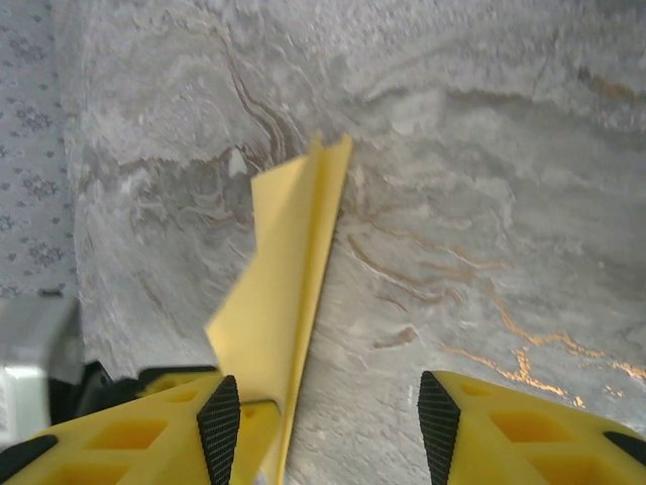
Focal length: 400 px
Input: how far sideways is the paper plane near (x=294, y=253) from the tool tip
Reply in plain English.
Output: Taken left-right from the claw, the paper plane near (x=294, y=253) is located 1.4 cm to the left.
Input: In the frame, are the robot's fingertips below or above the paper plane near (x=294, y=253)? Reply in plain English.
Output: In the frame, the robot's fingertips are below the paper plane near (x=294, y=253).
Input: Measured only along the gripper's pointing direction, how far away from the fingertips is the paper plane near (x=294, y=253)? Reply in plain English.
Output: The fingertips would draw even with the paper plane near (x=294, y=253) after a forward move of 9.2 cm.
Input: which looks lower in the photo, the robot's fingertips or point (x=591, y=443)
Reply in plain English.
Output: Point (x=591, y=443) is lower in the photo.
